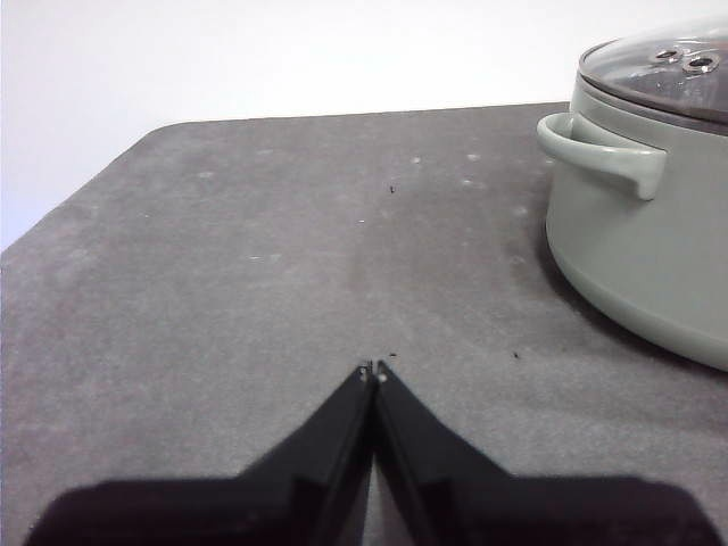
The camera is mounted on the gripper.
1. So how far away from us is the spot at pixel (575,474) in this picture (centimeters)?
23.8 centimeters
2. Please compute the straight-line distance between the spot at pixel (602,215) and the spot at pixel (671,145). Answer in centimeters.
5.3 centimeters
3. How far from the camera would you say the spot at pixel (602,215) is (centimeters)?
28.1 centimeters
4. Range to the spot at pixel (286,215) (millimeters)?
488 millimeters
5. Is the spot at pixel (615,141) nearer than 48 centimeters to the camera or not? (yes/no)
Yes
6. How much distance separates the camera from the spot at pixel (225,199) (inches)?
20.8 inches
